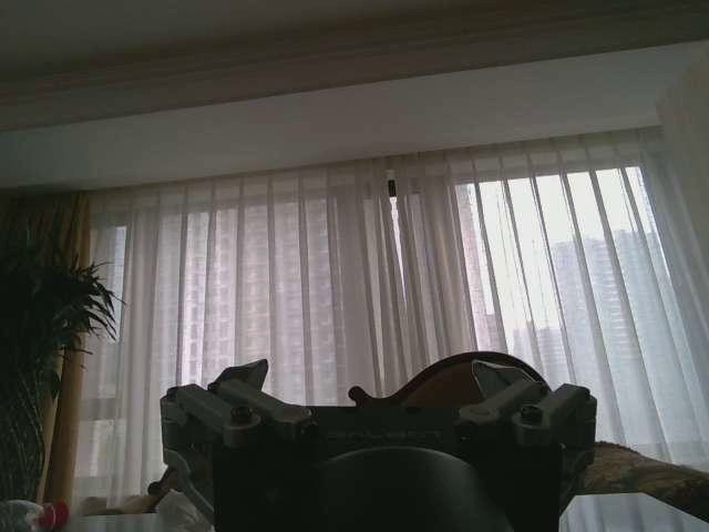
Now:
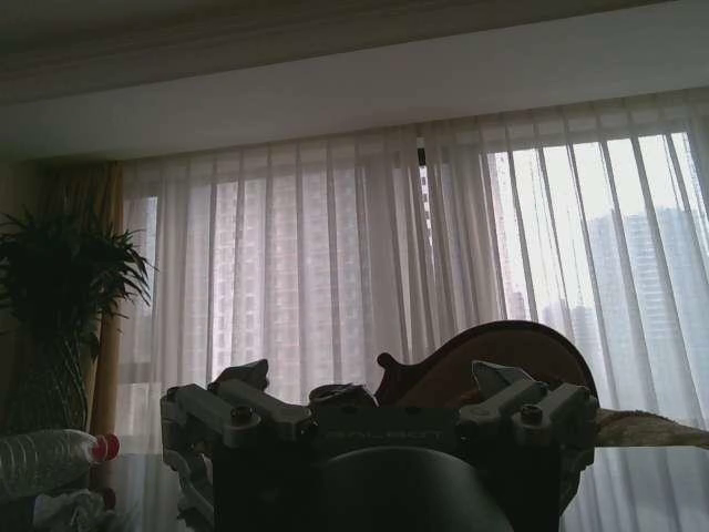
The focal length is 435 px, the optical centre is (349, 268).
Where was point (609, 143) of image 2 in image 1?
[569, 176]
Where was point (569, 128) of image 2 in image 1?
[532, 161]
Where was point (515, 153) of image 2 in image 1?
[482, 185]
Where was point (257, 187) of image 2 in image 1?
[229, 216]
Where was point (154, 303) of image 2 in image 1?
[120, 335]
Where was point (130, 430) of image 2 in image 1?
[92, 471]
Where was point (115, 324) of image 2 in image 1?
[78, 360]
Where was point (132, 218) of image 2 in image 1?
[99, 250]
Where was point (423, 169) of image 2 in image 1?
[394, 199]
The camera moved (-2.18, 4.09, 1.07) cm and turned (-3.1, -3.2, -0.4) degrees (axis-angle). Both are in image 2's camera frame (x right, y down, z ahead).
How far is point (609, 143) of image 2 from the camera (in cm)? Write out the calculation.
Match in image 1: (569, 176)
Lens distortion: small
With the camera's turn undone = (569, 176) rotated by (3.1, 3.2, 0.4) degrees = (604, 150)
Parallax in y = 150 - 143 = 7 px, too small to triangulate
Depth by eye ≈ 248.9 cm
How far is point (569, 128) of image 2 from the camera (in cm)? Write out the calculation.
Match in image 1: (532, 161)
Lens distortion: small
With the camera's turn undone = (532, 161) rotated by (3.1, 3.2, 0.4) degrees = (565, 134)
Parallax in y = 134 - 128 = 6 px, too small to triangulate
Depth by eye ≈ 255.0 cm
